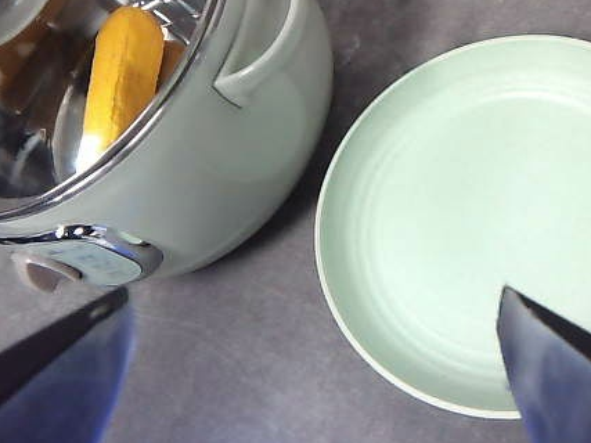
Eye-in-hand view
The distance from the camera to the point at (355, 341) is 0.327 m.
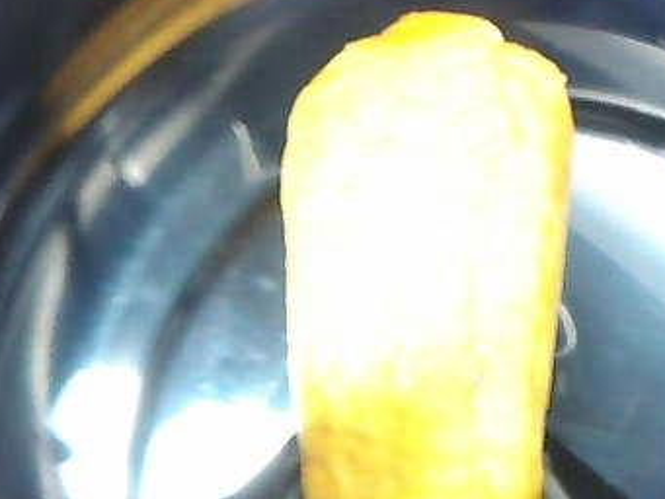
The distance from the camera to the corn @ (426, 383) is 0.102 m.
